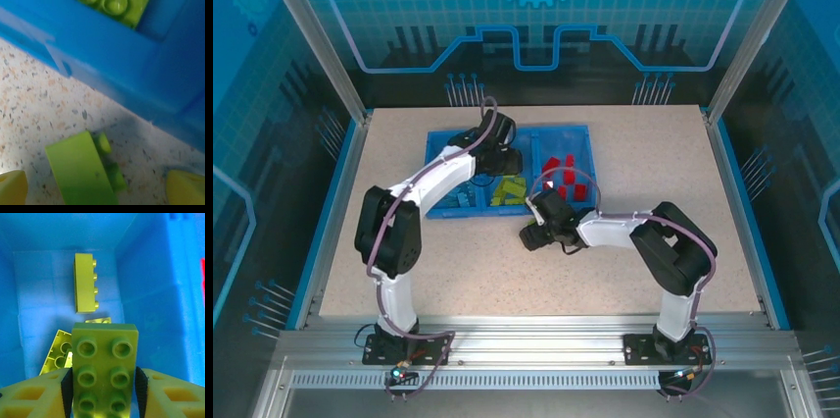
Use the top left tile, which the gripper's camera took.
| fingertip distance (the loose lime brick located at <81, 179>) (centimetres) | 2.7 |
